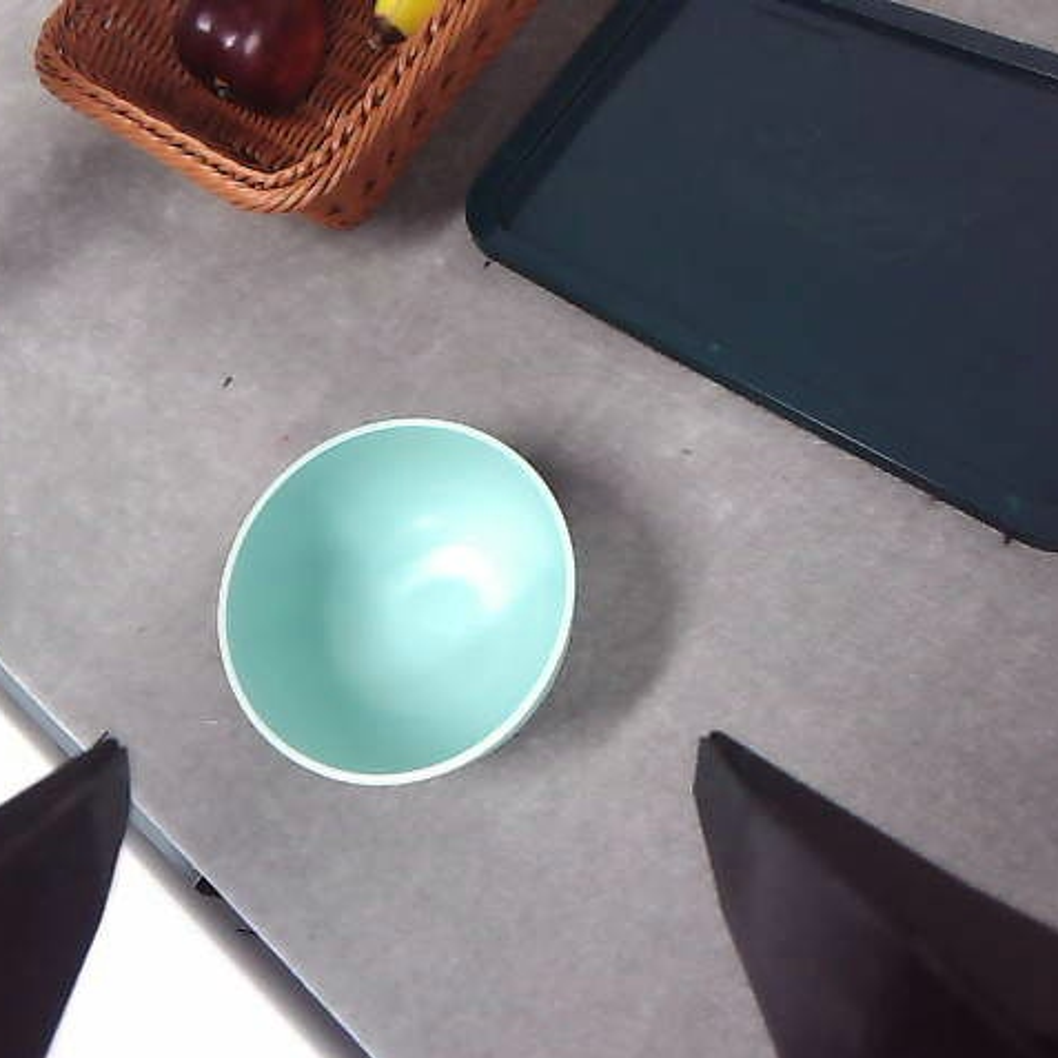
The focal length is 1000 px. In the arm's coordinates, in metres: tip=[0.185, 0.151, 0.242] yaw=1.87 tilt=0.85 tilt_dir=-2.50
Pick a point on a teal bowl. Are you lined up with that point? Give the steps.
Teal bowl: at (395, 602)
Going straight down, the gripper lands at: (659, 899)
Offset right in the image ≈ -0.083 m
Offset up in the image ≈ 0.103 m
Image right, in the arm's axes = (cos(yaw), sin(yaw)) = (cos(1.87), sin(1.87)) = (-0.295, 0.956)
Image up, in the arm's axes = (-sin(yaw), cos(yaw)) = (-0.956, -0.295)
Move = offset right × image right + offset up × image up = -0.083 × (-0.295, 0.956) + 0.103 × (-0.956, -0.295) = (-0.074, -0.110) m
Target = tip + move = (0.185, 0.151) + (-0.074, -0.110) = (0.111, 0.041) m
Distance to move = √((-0.074)² + (-0.110)²) = 0.133 m
Lined up (within 0.02 m)? 0.133 ≥ 0.02, so no
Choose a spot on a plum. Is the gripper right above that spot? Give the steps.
Plum: at (256, 45)
Going straight down, the gripper lands at: (659, 899)
Offset right in the image ≈ -0.126 m
Offset up in the image ≈ 0.332 m
Image right, in the arm's axes = (cos(yaw), sin(yaw)) = (cos(1.87), sin(1.87)) = (-0.295, 0.956)
Image up, in the arm's axes = (-sin(yaw), cos(yaw)) = (-0.956, -0.295)
Move = offset right × image right + offset up × image up = -0.126 × (-0.295, 0.956) + 0.332 × (-0.956, -0.295) = (-0.280, -0.218) m
Target = tip + move = (0.185, 0.151) + (-0.280, -0.218) = (-0.095, -0.067) m
Distance to move = √((-0.280)² + (-0.218)²) = 0.355 m
Lined up (within 0.02 m)? 0.355 ≥ 0.02, so no
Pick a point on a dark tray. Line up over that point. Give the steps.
Dark tray: at (839, 247)
Going straight down, the gripper lands at: (659, 899)
Offset right in the image ≈ 0.086 m
Offset up in the image ≈ 0.220 m
Image right, in the arm's axes = (cos(yaw), sin(yaw)) = (cos(1.87), sin(1.87)) = (-0.295, 0.956)
Image up, in the arm's axes = (-sin(yaw), cos(yaw)) = (-0.956, -0.295)
Move = offset right × image right + offset up × image up = 0.086 × (-0.295, 0.956) + 0.220 × (-0.956, -0.295) = (-0.236, 0.017) m
Target = tip + move = (0.185, 0.151) + (-0.236, 0.017) = (-0.051, 0.168) m
Distance to move = √((-0.236)² + 0.017²) = 0.237 m
Lined up before the move (within 0.02 m)? 0.237 ≥ 0.02, so no
